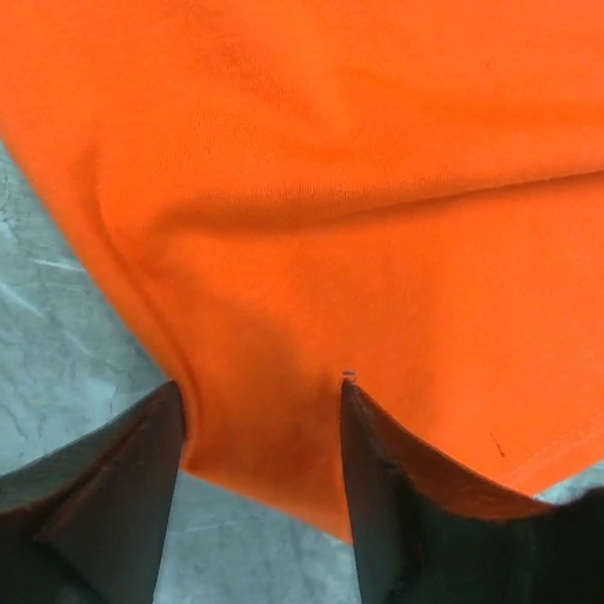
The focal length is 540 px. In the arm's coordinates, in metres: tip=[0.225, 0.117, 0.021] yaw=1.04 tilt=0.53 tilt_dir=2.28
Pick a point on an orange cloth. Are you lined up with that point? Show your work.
Orange cloth: pixel (443, 200)
Where the gripper would land: (254, 380)
Error right in the picture ≈ 0.054 m
Error up in the picture ≈ 0.049 m
Picture right, in the arm's axes = (cos(yaw), sin(yaw)) = (cos(1.04), sin(1.04)) = (0.506, 0.862)
Picture up, in the arm's axes = (-sin(yaw), cos(yaw)) = (-0.862, 0.506)
Move = error right * picture right + error up * picture up = 0.054 * (0.506, 0.862) + 0.049 * (-0.862, 0.506) = (-0.015, 0.071) m
Goal = tip + move = (0.225, 0.117) + (-0.015, 0.071) = (0.210, 0.188) m
Length of the move = sqrt((-0.015)^2 + 0.071^2) = 0.073 m
Lined up (within 0.02 m)? 0.073 >= 0.02, so no
